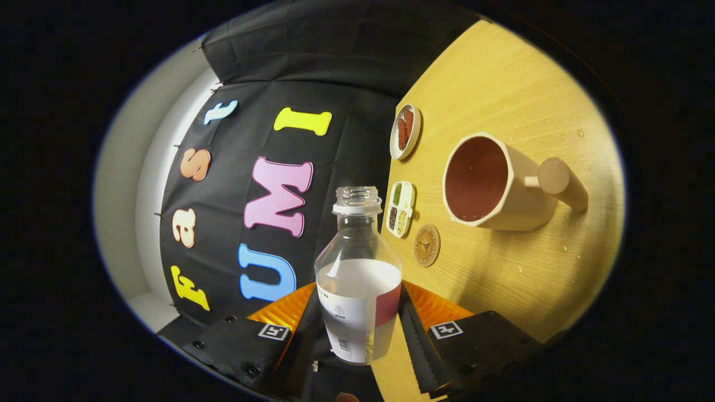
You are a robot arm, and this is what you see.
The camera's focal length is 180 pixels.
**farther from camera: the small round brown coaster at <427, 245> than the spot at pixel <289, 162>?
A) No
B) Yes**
A

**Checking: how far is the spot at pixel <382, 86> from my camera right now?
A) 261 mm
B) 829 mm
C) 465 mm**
B

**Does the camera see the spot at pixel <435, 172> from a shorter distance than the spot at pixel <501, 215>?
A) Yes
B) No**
B

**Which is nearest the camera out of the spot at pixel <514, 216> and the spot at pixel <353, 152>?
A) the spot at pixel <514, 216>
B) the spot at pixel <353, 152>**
A

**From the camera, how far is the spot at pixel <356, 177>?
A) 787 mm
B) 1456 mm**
A

